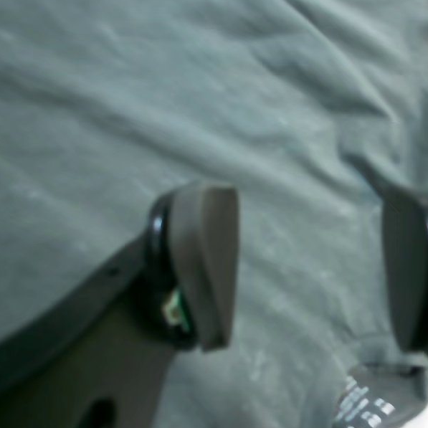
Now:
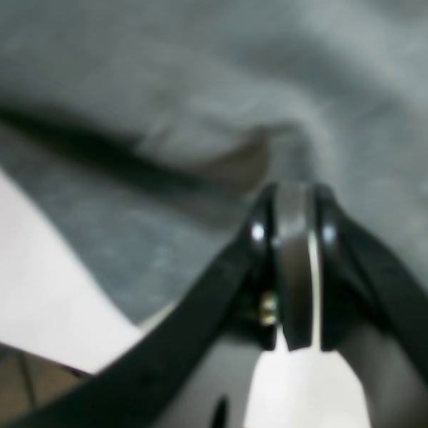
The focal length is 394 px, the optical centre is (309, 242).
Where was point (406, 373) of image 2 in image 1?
on the gripper
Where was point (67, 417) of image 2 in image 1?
on the gripper
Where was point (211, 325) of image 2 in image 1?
on the gripper
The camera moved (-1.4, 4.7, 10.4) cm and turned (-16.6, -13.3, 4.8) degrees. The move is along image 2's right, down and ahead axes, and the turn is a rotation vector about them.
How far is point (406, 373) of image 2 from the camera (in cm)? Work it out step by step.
Same point in image 1: it moves with the camera, so can't triangulate
Depth ~ 6.3 cm
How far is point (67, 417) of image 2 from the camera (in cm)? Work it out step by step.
Same point in image 1: it moves with the camera, so can't triangulate
Depth ~ 5.0 cm
